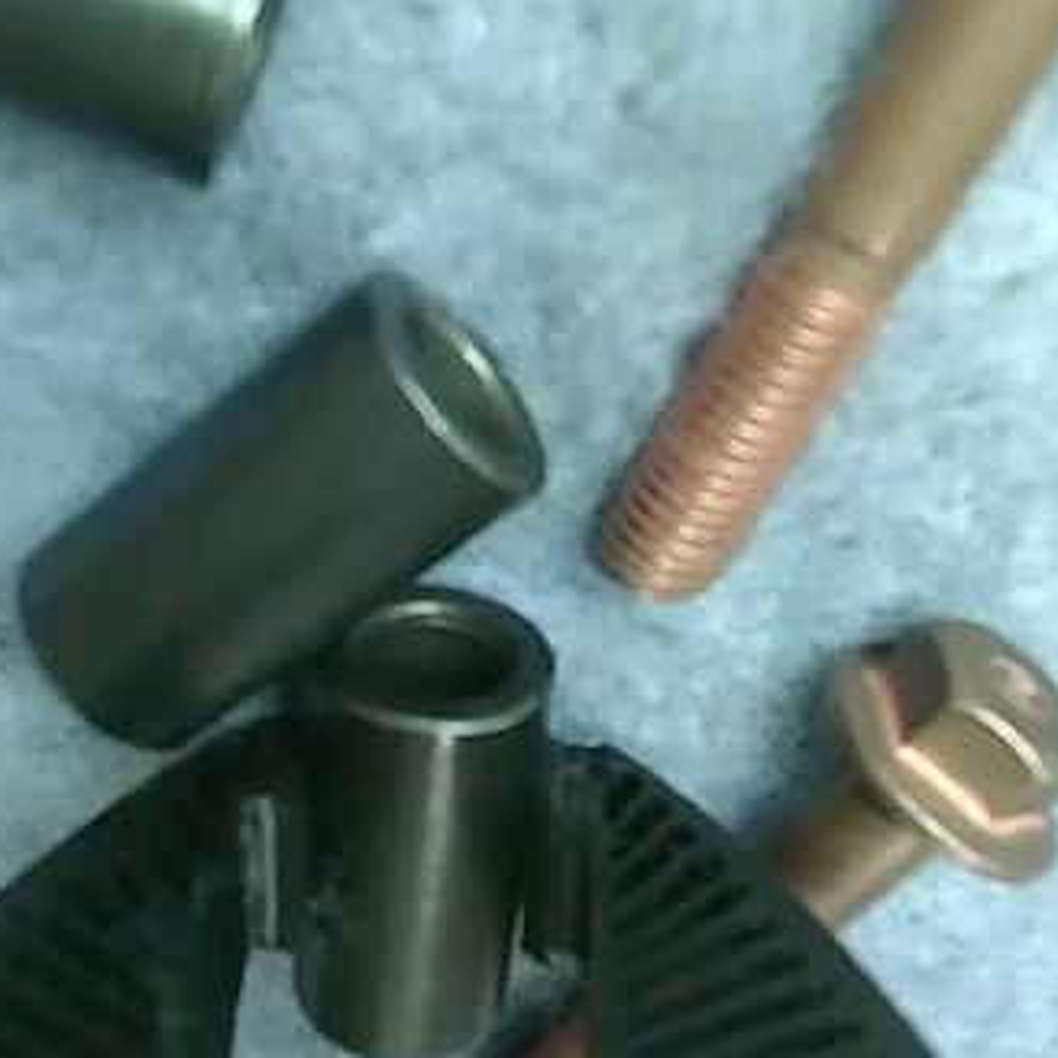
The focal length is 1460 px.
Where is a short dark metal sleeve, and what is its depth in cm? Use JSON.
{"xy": [376, 441], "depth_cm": 9.0}
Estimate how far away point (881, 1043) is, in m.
0.088
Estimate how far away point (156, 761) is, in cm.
12.2
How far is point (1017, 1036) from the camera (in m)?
0.135
